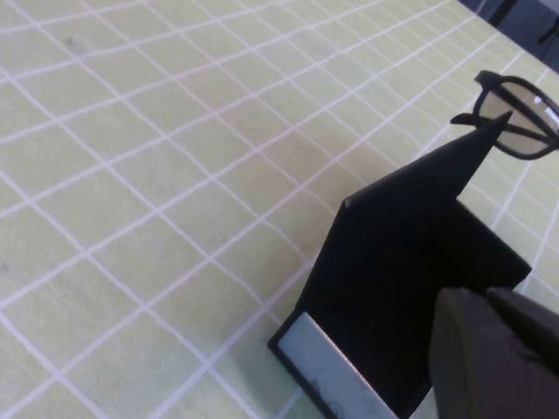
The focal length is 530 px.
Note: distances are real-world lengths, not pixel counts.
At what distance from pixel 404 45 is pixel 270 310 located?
15.20 inches

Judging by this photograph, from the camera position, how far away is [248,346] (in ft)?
0.84

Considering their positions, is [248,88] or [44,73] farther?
[248,88]

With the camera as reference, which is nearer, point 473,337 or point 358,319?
point 473,337

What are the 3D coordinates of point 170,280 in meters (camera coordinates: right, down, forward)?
(-0.053, 0.032, 0.264)

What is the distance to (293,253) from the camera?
0.31 m

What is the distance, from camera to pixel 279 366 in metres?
0.26

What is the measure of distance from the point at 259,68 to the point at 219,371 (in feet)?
0.85

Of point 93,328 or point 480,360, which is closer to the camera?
point 480,360

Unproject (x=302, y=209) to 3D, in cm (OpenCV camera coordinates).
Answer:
(1.7, -0.5, 33.4)

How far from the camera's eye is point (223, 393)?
0.24 m

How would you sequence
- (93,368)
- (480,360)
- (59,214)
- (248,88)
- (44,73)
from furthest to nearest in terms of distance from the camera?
(248,88), (44,73), (59,214), (93,368), (480,360)

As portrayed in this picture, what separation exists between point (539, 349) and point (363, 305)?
0.20 meters

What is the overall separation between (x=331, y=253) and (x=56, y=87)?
0.21 metres

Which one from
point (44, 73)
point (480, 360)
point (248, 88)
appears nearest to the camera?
point (480, 360)

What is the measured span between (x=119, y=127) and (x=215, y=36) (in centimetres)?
14.8

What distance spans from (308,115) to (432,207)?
0.13m

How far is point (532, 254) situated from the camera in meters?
0.40

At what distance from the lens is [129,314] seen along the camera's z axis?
0.801 ft

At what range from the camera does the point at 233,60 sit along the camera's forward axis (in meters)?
0.41

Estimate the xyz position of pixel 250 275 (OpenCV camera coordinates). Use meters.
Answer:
(-0.014, 0.032, 0.285)

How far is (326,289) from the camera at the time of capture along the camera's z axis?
0.26 meters

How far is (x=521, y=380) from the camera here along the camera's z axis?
0.274 ft
